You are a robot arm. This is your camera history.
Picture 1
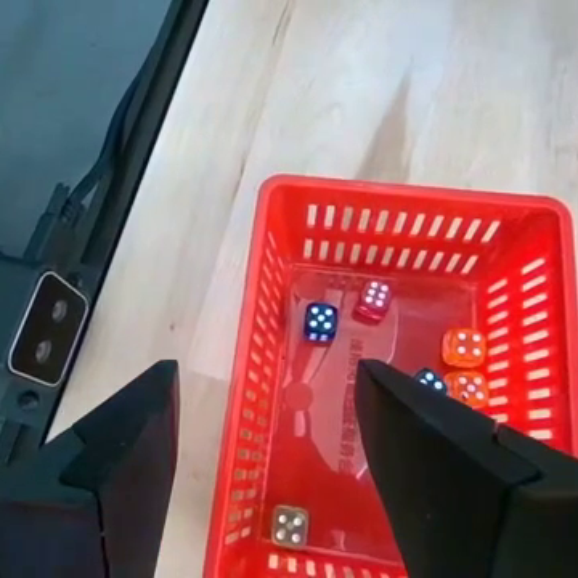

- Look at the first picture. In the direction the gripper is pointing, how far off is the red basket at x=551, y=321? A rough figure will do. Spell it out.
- seven centimetres
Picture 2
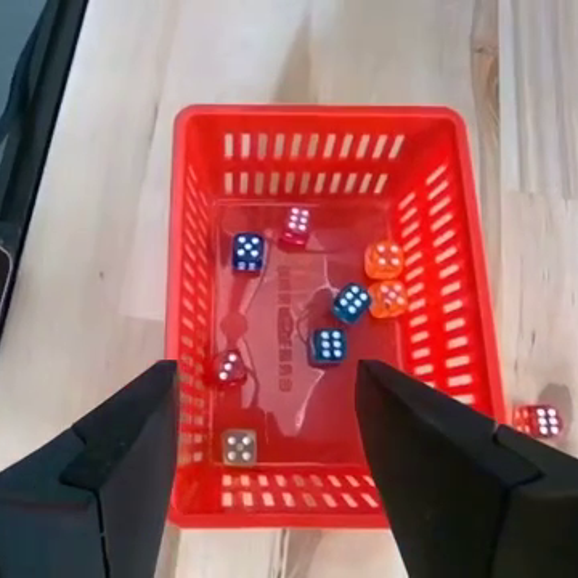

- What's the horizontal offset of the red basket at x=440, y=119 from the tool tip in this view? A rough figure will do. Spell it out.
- right: seven centimetres
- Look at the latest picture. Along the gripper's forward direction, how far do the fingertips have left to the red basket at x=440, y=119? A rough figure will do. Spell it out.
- twelve centimetres
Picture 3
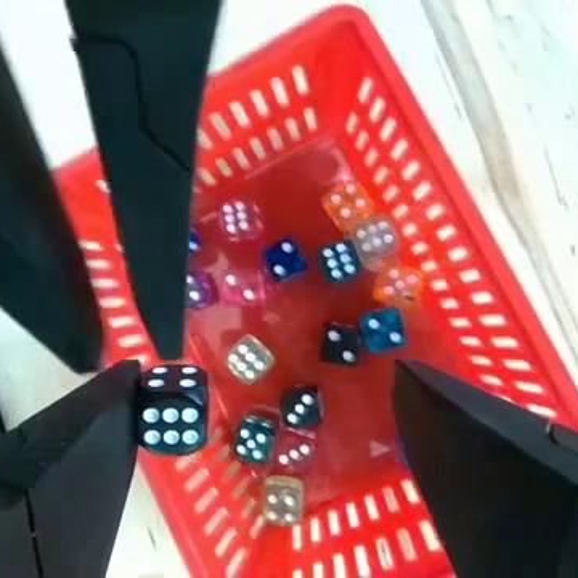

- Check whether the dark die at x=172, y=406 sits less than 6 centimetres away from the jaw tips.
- yes
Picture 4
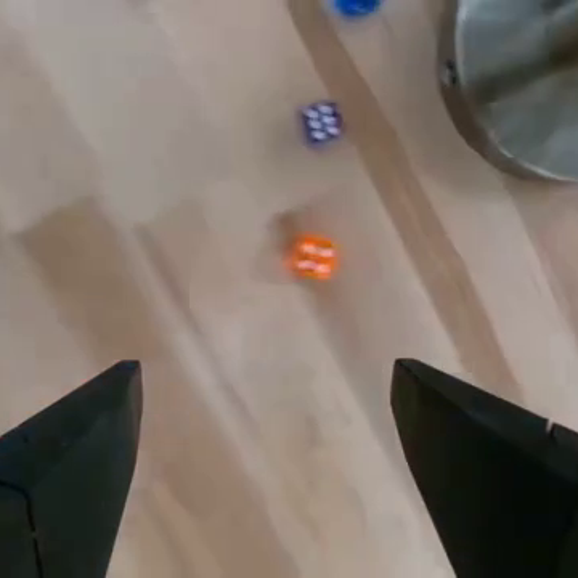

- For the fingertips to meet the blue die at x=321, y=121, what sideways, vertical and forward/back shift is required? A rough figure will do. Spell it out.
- right: three centimetres, up: five centimetres, forward: eleven centimetres
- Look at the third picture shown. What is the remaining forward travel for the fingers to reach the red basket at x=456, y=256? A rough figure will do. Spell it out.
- five centimetres
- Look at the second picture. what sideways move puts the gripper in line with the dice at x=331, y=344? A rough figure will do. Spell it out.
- right: four centimetres
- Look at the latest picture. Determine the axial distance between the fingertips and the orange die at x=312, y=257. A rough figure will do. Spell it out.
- ten centimetres
